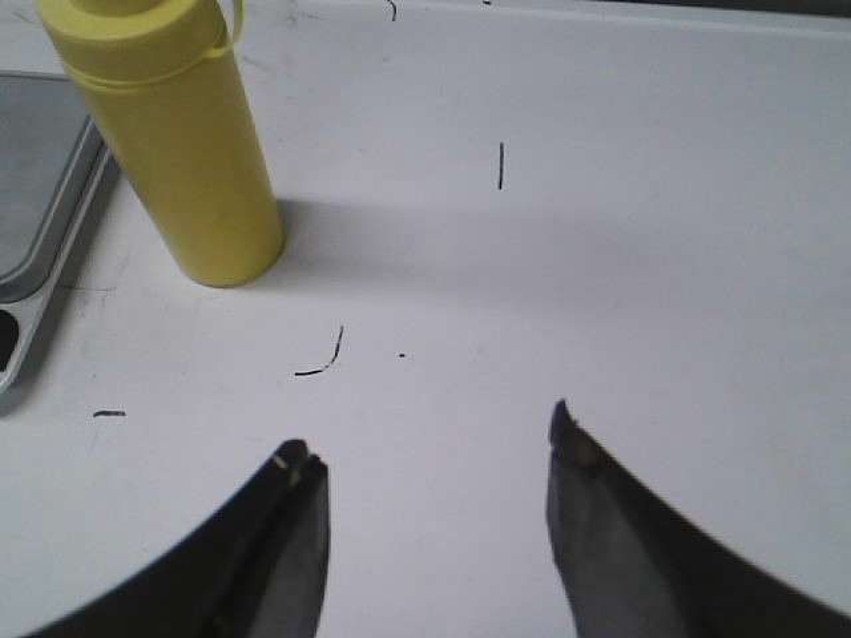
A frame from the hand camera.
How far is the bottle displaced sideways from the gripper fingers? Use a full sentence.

I need to move sideways to line up with the bottle, and the move is 101 millimeters left.

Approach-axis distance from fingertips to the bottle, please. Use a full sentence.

To be level with the bottle, the gripper must still advance 153 millimeters.

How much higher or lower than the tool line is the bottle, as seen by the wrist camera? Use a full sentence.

In the gripper frame, the vertical correction needed to align with the bottle is 68 millimeters up.

